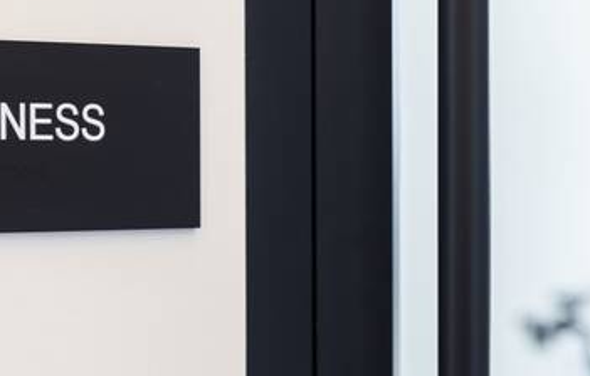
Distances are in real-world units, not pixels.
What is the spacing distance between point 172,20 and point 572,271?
36 cm

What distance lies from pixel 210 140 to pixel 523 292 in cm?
27

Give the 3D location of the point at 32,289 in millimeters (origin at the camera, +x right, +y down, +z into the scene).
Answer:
(-142, 55, 571)

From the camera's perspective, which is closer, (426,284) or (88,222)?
(88,222)

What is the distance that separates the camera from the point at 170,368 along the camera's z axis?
599mm

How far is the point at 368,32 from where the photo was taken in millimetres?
664

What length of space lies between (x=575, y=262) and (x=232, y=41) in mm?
318

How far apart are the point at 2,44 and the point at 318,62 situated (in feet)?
0.63

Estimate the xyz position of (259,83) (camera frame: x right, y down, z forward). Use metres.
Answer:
(-0.02, -0.06, 0.63)

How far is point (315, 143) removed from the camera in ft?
2.13

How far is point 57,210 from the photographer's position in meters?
0.57

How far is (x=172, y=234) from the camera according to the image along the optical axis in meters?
0.60

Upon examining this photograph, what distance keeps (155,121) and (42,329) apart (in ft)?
0.43

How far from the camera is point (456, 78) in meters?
0.68

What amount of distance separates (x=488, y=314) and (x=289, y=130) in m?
0.18

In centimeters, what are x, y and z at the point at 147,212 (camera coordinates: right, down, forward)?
(-8, 1, 59)

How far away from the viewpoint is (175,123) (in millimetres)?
595

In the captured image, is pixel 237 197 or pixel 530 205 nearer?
pixel 237 197

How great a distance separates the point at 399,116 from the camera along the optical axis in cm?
68

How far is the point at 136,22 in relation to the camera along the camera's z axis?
0.59m
